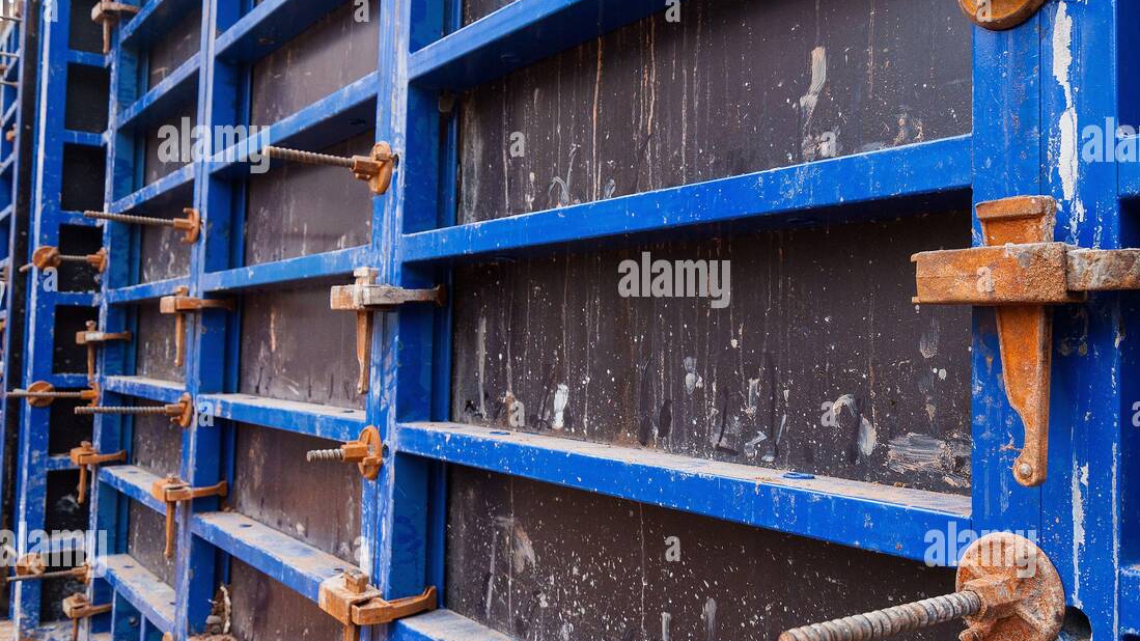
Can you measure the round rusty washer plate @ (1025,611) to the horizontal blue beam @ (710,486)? It comes to 15.3 in.
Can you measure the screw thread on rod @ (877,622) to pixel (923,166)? It comes to 15.7 in.
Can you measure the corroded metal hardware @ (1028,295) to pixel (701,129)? It comes to 24.7 in.
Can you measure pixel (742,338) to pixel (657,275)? It comes to 6.8 in.
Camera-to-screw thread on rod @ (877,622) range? Somewhere near 33.5 in.
